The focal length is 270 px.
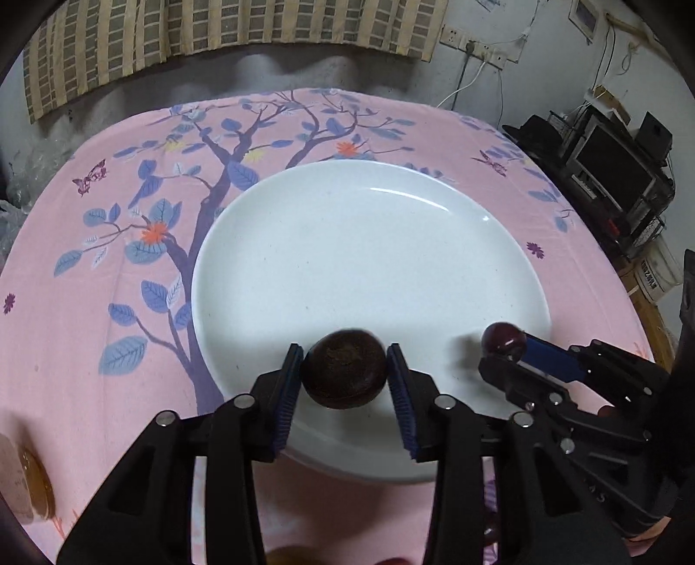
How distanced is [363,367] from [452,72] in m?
1.12

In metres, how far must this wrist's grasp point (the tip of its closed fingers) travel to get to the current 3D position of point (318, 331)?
0.04

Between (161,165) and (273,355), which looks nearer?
(273,355)

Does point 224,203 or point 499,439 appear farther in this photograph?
point 224,203

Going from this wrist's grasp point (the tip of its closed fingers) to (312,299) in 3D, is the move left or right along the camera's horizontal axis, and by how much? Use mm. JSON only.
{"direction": "left", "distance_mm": 20}

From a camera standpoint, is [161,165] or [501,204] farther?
[501,204]

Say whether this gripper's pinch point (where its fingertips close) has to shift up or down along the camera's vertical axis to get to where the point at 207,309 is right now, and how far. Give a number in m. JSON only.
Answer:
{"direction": "up", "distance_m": 0.022}

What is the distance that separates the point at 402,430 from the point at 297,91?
50.3 cm

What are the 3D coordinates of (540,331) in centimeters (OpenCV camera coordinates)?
(14.7, 3.4, 15.8)

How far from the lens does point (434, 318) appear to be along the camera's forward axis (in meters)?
0.18

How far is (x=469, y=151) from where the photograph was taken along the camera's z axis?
1.222 feet

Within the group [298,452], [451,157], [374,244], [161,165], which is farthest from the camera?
[451,157]

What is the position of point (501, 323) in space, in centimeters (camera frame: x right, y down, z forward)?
(9.0, 2.1, 13.3)

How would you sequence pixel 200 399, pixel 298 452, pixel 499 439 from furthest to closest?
pixel 200 399 → pixel 298 452 → pixel 499 439

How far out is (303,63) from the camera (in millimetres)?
630

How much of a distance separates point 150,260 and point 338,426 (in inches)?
7.29

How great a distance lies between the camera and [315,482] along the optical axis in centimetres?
11.5

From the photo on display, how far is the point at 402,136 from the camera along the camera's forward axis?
350 millimetres

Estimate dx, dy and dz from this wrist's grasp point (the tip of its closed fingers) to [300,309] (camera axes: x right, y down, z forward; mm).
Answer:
(-28, -20, 40)

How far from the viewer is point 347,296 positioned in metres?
0.18

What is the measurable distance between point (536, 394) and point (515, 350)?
33 mm

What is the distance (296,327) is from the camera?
162mm

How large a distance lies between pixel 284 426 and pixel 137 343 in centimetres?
13.4

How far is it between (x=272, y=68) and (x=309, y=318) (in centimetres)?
86.5

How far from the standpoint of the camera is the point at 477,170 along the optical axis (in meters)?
0.34

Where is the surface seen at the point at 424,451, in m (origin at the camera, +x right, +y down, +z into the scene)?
(0.023, 0.048, 0.064)

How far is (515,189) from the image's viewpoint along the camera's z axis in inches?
13.06
